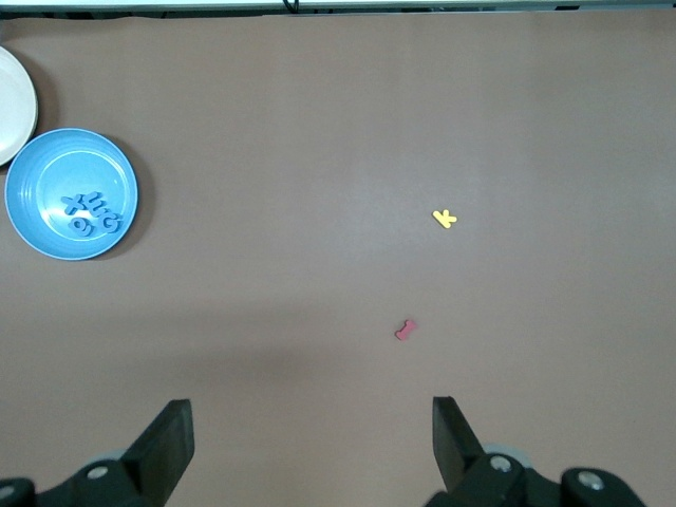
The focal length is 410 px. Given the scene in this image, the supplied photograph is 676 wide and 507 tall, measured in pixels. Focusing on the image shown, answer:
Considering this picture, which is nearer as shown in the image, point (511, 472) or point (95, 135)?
point (511, 472)

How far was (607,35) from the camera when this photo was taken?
2.077 ft

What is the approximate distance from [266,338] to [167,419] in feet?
1.696

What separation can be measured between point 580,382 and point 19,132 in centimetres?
95.9

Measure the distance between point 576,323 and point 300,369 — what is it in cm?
44.0

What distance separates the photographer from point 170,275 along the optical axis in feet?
2.083

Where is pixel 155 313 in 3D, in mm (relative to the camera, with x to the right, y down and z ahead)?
(-288, 91, 636)

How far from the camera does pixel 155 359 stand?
2.088 ft

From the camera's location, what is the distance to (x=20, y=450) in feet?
2.089

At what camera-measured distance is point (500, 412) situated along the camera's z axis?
64.2 centimetres

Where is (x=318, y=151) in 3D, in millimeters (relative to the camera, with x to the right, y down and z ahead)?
(-34, -160, 633)

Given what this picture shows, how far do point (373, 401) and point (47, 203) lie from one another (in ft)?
1.948

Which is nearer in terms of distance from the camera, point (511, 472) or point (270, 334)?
point (511, 472)

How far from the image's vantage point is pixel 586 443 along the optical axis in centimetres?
64.3

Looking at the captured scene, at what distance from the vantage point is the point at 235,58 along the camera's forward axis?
0.630 metres

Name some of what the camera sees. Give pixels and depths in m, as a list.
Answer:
- blue plate (42,170): 0.624 m
- red letter (404,331): 0.633 m

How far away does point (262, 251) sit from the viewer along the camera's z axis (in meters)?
0.635
